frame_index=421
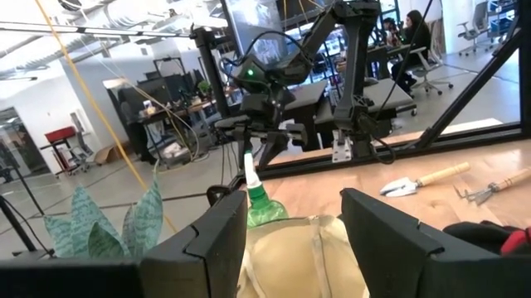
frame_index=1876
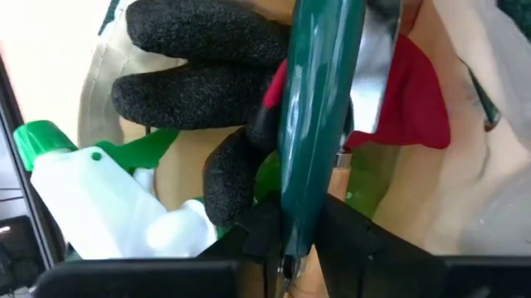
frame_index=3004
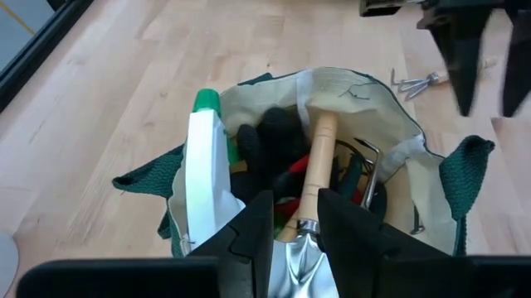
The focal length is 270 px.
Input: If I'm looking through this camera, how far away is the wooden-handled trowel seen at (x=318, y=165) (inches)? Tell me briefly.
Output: The camera is 7.4 in from the wooden-handled trowel seen at (x=318, y=165).
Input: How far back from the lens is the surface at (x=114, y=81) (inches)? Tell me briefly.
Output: Somewhere near 14.7 in.
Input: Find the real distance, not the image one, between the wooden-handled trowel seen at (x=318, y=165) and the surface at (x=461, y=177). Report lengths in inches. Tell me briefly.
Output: Somewhere around 3.2 in.
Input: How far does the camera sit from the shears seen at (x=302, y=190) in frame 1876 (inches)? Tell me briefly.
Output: Depth: 3.2 in.
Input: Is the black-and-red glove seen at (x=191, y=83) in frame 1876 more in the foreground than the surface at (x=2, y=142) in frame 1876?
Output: yes
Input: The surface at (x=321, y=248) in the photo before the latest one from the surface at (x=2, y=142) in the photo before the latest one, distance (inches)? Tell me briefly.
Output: Straight line: 19.2 in.
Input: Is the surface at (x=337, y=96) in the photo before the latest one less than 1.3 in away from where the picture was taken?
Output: no
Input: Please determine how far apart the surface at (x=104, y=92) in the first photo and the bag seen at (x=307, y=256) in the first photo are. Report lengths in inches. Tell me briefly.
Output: Straight line: 229.8 in.
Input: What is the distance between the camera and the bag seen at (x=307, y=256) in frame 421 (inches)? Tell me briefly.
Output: It's roughly 12.1 in from the lens.
